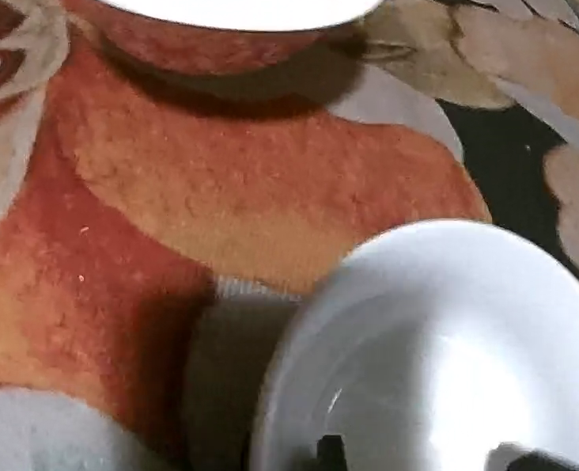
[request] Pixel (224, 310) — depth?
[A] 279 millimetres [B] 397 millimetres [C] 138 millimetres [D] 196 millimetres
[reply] [C]
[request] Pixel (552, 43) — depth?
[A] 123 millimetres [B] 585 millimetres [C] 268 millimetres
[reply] [C]
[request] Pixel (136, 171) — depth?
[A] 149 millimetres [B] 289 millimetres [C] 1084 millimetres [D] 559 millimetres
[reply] [A]
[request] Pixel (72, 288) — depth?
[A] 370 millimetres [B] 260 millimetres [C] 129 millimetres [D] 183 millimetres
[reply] [C]
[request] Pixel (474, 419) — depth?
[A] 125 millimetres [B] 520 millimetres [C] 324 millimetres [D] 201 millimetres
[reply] [A]
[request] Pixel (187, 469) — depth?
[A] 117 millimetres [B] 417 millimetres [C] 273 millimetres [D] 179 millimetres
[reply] [A]
